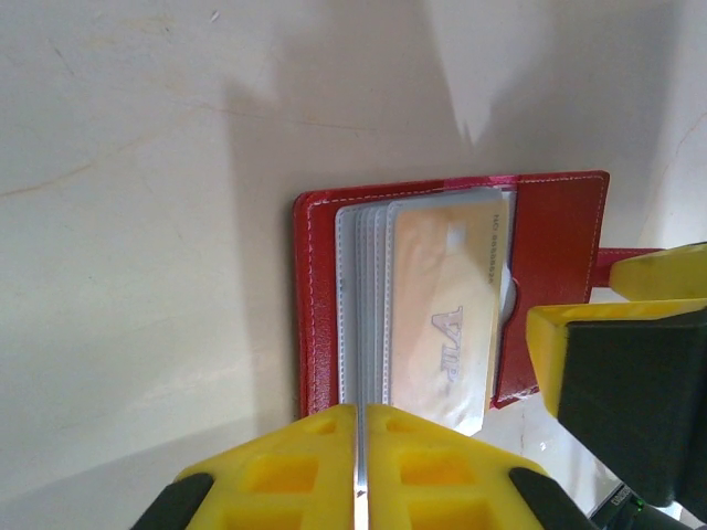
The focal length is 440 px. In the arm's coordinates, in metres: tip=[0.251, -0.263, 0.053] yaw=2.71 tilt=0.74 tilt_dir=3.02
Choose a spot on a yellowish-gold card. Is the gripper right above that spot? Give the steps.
Yellowish-gold card: pixel (442, 320)
Going straight down, the gripper lands at: (276, 368)
Offset right in the picture ~ 0.052 m
Offset up in the picture ~ 0.005 m
Picture right, in the arm's axes = (cos(yaw), sin(yaw)) = (cos(2.71), sin(2.71)) = (-0.908, 0.418)
Picture up, in the arm's axes = (-sin(yaw), cos(yaw)) = (-0.418, -0.908)
Move = offset right * picture right + offset up * picture up = 0.052 * (-0.908, 0.418) + 0.005 * (-0.418, -0.908) = (-0.049, 0.017) m
New position = tip + move = (0.251, -0.263) + (-0.049, 0.017) = (0.202, -0.246) m
Distance to move = sqrt((-0.049)**2 + 0.017**2) = 0.052 m
Lined up (within 0.02 m)? 0.052 >= 0.02, so no
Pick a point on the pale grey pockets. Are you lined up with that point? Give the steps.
Pale grey pockets: pixel (359, 298)
Going straight down, the gripper lands at: (276, 368)
Offset right in the picture ~ 0.022 m
Offset up in the picture ~ 0.018 m
Picture right, in the arm's axes = (cos(yaw), sin(yaw)) = (cos(2.71), sin(2.71)) = (-0.908, 0.418)
Picture up, in the arm's axes = (-sin(yaw), cos(yaw)) = (-0.418, -0.908)
Move = offset right * picture right + offset up * picture up = 0.022 * (-0.908, 0.418) + 0.018 * (-0.418, -0.908) = (-0.028, -0.007) m
New position = tip + move = (0.251, -0.263) + (-0.028, -0.007) = (0.223, -0.270) m
Distance to move = sqrt((-0.028)**2 + (-0.007)**2) = 0.029 m
Lined up (within 0.02 m)? 0.029 >= 0.02, so no
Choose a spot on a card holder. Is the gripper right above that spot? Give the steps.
Card holder: pixel (552, 248)
Going straight down, the gripper lands at: (276, 368)
Offset right in the picture ~ 0.128 m
Offset up in the picture ~ 0.017 m
Picture right, in the arm's axes = (cos(yaw), sin(yaw)) = (cos(2.71), sin(2.71)) = (-0.908, 0.418)
Picture up, in the arm's axes = (-sin(yaw), cos(yaw)) = (-0.418, -0.908)
Move = offset right * picture right + offset up * picture up = 0.128 * (-0.908, 0.418) + 0.017 * (-0.418, -0.908) = (-0.123, 0.038) m
New position = tip + move = (0.251, -0.263) + (-0.123, 0.038) = (0.128, -0.225) m
Distance to move = sqrt((-0.123)**2 + 0.038**2) = 0.129 m
Lined up (within 0.02 m)? 0.129 >= 0.02, so no
